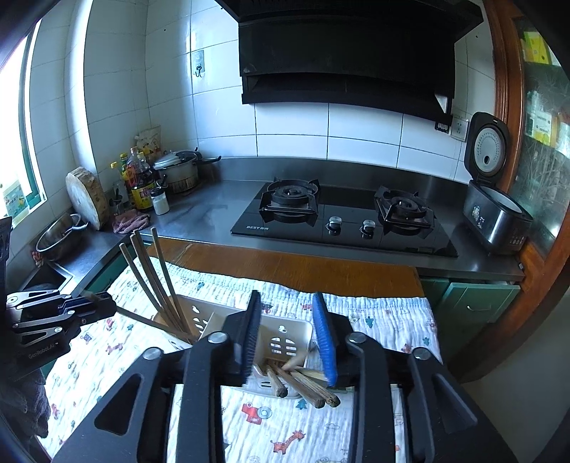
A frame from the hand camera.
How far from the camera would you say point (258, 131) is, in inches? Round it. Close to 36 in.
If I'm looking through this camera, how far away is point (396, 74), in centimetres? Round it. It's roughly 56 cm from the lens.
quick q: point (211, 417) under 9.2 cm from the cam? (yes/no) yes
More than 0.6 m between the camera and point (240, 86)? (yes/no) yes
